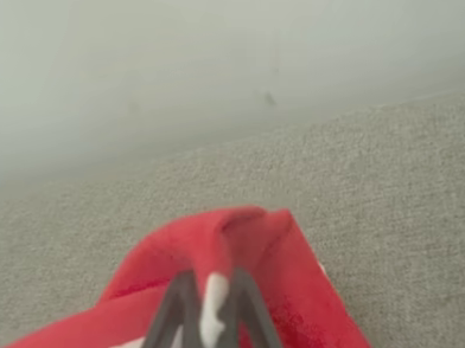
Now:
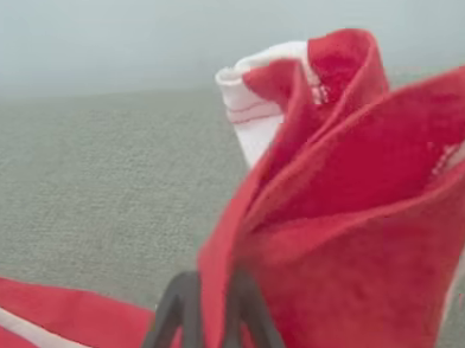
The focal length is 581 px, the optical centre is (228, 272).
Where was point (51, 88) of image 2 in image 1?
out of view
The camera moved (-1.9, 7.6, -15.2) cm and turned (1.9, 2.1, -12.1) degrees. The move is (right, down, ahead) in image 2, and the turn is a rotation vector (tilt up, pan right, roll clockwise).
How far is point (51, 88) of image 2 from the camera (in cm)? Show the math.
In image 1: out of view, so can't triangulate
Depth ≈ 61.5 cm
